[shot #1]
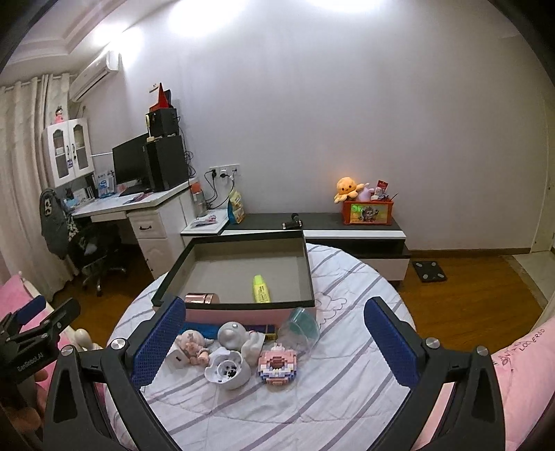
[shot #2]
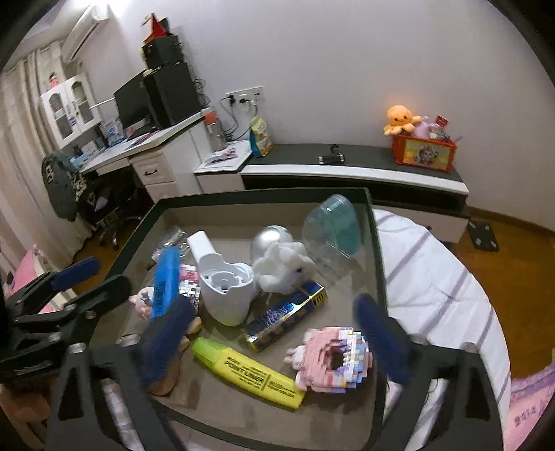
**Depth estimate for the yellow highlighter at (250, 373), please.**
It's roughly 0.140 m from the lens.

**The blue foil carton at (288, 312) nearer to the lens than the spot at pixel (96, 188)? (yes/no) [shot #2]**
yes

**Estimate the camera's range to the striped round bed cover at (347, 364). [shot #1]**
Roughly 0.244 m from the viewpoint.

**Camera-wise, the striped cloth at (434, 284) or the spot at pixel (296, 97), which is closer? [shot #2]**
The closer one is the striped cloth at (434, 284).

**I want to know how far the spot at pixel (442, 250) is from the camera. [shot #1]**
The depth is 1.439 m.

